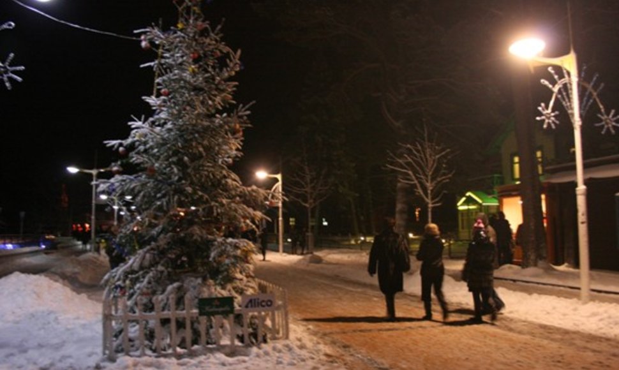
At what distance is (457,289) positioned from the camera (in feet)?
49.2

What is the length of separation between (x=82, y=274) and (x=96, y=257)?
28.1 ft

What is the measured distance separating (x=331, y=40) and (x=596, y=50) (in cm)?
1193

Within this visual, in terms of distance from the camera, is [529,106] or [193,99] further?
[529,106]

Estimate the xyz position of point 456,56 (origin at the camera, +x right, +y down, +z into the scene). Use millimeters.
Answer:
(5419, -4737, 21828)

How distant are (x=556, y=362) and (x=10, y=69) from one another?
26.2 feet

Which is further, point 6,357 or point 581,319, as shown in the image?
point 581,319

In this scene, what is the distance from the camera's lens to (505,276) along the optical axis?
19.1 metres

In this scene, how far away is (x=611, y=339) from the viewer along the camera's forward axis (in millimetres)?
9219

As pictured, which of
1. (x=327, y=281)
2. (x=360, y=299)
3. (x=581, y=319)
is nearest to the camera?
(x=581, y=319)

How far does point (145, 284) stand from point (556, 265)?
19085mm

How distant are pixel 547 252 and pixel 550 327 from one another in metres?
14.4

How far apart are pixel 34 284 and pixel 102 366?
6.73 metres

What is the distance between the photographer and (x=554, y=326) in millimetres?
10320

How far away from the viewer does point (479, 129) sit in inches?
1022

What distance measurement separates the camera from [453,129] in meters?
25.3

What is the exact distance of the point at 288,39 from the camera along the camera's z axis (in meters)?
22.8

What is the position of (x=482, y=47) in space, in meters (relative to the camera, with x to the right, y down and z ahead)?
(6.34, -5.03, 21.67)

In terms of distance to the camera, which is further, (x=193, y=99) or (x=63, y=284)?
(x=63, y=284)

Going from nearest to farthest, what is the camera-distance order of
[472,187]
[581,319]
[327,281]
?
[581,319], [327,281], [472,187]

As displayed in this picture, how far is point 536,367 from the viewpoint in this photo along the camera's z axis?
7.48 m

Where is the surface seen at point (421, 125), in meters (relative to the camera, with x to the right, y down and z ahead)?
(4.67, -2.49, 24.72)

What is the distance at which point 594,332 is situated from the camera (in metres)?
9.78
